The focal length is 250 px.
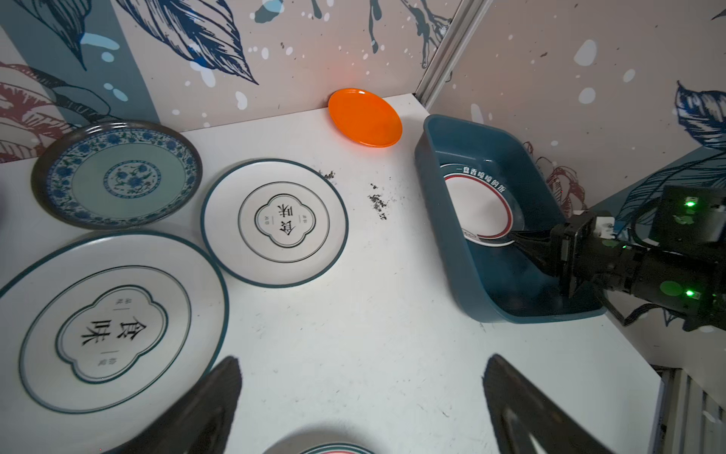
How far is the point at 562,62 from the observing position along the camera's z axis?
0.44m

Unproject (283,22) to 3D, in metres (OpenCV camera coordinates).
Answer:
(-0.110, -0.262, 0.359)

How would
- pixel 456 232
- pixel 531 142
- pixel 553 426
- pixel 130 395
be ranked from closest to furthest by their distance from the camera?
pixel 553 426 → pixel 130 395 → pixel 456 232 → pixel 531 142

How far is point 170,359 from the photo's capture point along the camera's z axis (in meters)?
0.24

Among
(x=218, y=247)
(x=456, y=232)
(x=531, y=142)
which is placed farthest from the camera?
(x=531, y=142)

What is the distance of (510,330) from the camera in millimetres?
380

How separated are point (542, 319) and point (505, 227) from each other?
169mm

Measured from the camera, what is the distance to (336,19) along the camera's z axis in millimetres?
401

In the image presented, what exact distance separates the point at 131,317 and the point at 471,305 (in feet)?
1.24

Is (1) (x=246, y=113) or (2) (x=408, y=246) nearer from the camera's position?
(2) (x=408, y=246)

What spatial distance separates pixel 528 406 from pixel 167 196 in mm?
378

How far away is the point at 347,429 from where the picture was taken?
25.7cm

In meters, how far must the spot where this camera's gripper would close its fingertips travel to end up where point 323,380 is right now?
0.21

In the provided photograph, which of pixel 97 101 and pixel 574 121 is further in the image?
pixel 574 121

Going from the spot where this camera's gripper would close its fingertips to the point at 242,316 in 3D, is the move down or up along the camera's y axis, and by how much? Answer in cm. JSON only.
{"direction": "down", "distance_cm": 4.6}

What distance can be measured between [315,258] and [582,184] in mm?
508

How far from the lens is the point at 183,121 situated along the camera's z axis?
0.37 metres

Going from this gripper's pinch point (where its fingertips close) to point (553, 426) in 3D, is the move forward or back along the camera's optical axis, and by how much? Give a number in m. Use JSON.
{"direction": "back", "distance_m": 0.031}

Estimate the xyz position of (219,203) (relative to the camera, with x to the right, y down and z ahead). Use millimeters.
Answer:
(-180, -21, 323)

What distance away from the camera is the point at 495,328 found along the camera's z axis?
37.3 cm

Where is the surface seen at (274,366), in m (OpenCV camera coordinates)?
(-0.091, 0.140, 0.264)

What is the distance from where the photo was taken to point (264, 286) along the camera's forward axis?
28.4 centimetres

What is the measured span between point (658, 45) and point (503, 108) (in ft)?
0.71

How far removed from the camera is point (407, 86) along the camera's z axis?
0.63 meters

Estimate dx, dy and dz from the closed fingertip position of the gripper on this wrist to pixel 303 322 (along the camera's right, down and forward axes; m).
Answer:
(-0.067, 0.058, 0.200)

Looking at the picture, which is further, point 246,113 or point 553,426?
point 246,113

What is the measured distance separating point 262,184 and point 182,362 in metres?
0.21
